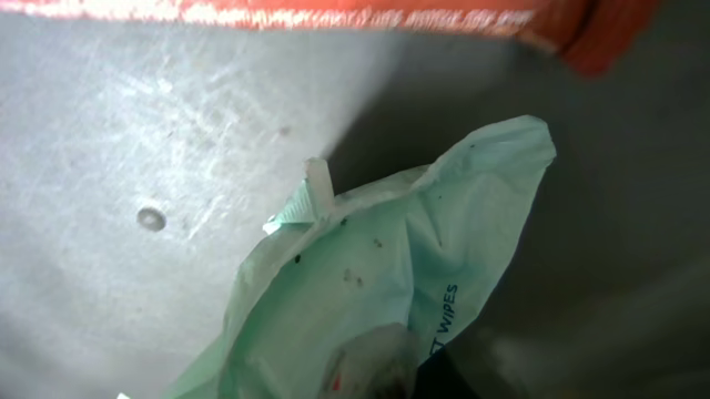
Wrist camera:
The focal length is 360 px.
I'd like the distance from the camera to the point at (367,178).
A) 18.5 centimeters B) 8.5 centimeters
B)
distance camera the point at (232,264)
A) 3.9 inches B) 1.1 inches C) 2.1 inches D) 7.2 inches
A)
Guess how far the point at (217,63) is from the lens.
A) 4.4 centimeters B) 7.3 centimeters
B)
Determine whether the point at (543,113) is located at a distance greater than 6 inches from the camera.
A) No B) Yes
A)
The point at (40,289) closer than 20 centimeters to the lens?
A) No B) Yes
B)
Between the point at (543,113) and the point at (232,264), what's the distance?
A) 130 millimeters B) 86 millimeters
B)
